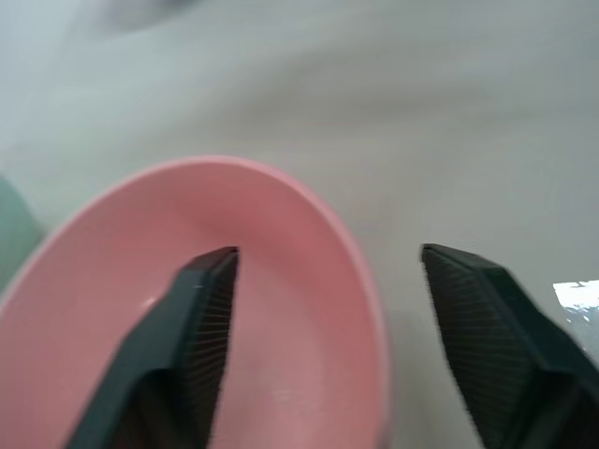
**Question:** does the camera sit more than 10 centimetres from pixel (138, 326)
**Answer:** No.

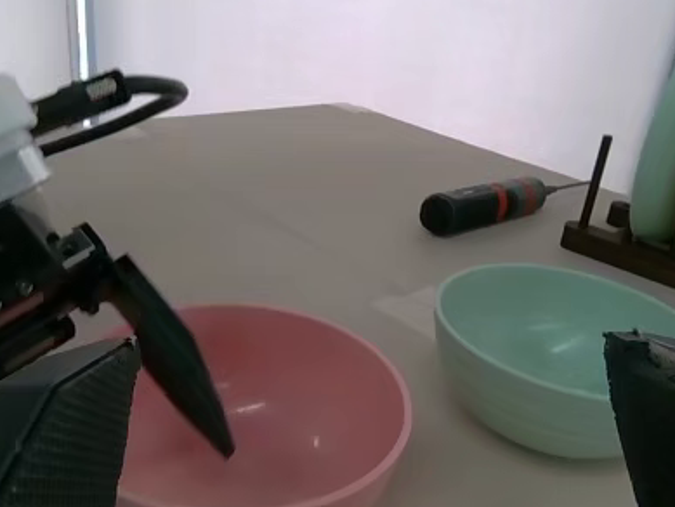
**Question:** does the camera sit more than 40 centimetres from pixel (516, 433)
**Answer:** No.

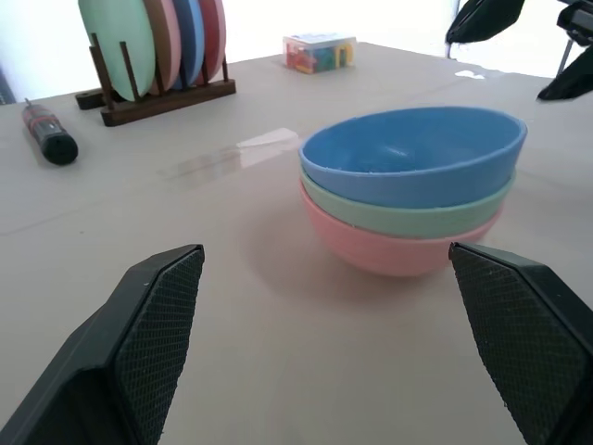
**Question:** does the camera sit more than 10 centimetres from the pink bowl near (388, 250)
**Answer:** Yes.

